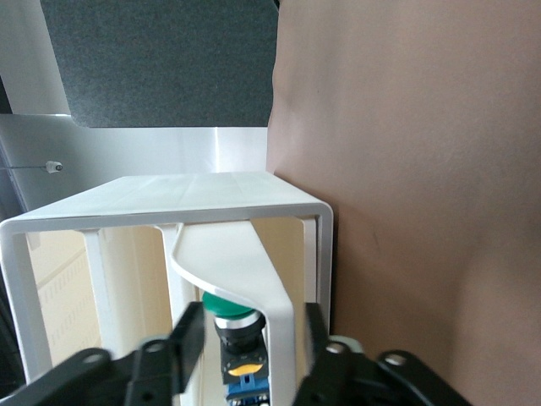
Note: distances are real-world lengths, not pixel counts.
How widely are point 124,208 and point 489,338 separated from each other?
29.1cm

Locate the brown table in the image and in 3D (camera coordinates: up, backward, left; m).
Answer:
[414,169], at (0.022, -0.191, -0.083)

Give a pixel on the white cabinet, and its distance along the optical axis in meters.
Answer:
[182,199], 0.345 meters

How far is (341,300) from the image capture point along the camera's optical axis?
317 millimetres

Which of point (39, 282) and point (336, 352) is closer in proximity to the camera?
point (336, 352)

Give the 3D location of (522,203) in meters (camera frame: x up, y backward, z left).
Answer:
(0.001, -0.123, -0.095)

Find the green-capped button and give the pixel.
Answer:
(230,307)

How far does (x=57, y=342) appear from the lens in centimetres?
33.0

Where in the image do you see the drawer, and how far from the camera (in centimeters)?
(254, 288), 16.4 centimeters

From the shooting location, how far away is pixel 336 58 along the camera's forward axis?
308 mm

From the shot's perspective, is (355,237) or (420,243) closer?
(420,243)

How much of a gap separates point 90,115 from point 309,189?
8.766ft

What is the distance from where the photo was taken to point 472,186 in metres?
0.147

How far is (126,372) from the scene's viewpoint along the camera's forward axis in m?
0.108

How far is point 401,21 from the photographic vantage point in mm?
200

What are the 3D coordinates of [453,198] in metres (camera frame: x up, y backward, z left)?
(0.004, -0.160, -0.089)

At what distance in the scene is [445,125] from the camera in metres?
0.164

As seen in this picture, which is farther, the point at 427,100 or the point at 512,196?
the point at 427,100

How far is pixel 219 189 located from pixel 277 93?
0.284 m

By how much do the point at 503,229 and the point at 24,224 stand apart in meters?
0.334

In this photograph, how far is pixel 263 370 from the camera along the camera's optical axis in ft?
0.645
